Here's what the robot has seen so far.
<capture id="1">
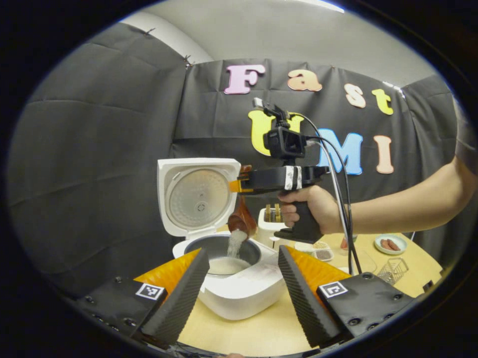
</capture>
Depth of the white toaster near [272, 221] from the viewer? About 26.0 inches
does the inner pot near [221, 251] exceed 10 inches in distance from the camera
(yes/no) Yes
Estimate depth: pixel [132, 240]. About 29.1 inches
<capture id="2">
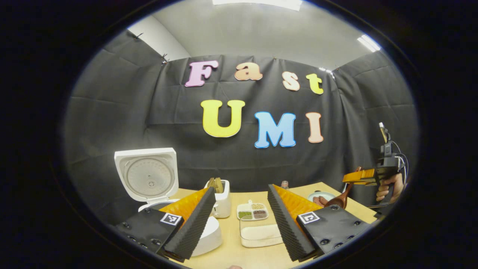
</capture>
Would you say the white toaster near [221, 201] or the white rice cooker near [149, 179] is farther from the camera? The white toaster
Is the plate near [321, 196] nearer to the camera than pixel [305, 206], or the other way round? Pixel [305, 206]
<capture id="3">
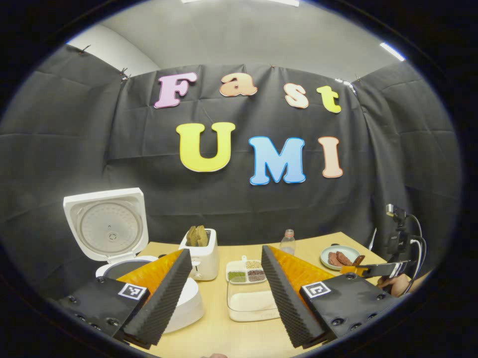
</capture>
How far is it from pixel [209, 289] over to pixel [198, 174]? About 27.7 inches
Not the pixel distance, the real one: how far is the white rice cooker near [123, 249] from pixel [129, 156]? About 28.9 inches
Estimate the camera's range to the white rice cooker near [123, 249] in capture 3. About 15.5 inches
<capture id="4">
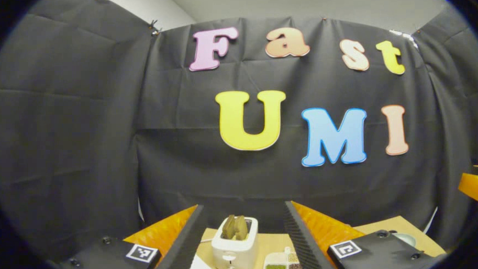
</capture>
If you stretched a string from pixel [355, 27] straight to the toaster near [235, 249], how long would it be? About 59.2 inches
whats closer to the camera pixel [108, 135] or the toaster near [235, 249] The toaster near [235, 249]
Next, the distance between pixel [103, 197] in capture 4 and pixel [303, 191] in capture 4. About 43.3 inches
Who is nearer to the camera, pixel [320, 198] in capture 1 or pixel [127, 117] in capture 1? Pixel [320, 198] in capture 1
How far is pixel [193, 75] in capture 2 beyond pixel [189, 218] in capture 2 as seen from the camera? About 34.7 inches
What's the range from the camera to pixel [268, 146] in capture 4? About 33.4 inches
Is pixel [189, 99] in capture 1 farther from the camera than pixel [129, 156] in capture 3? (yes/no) Yes
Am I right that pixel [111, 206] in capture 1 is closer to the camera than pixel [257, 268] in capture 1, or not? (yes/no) No
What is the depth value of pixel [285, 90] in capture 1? About 36.9 inches
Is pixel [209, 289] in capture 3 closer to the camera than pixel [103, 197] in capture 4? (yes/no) Yes
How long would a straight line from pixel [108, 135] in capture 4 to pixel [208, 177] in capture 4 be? About 25.2 inches
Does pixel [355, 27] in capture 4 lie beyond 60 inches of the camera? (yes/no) No
